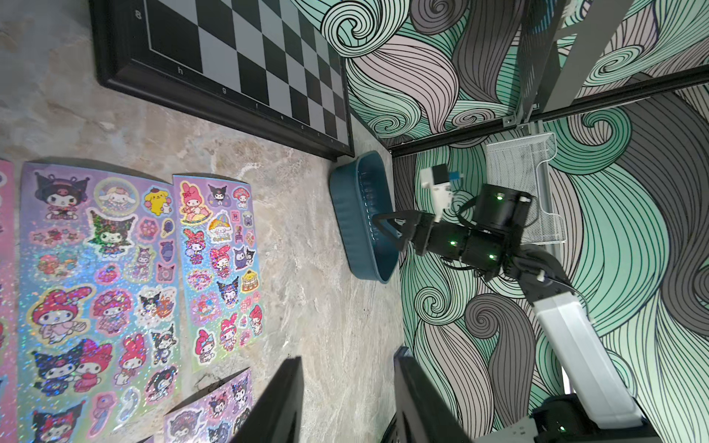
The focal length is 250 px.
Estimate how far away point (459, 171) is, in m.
0.806
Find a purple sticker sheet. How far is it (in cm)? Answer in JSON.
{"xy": [215, 213], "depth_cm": 25.9}
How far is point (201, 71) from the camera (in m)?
0.220
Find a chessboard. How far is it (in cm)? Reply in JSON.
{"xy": [237, 62], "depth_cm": 25.6}
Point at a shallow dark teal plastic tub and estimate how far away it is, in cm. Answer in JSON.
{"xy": [358, 197], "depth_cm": 42.5}
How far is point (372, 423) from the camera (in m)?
0.536
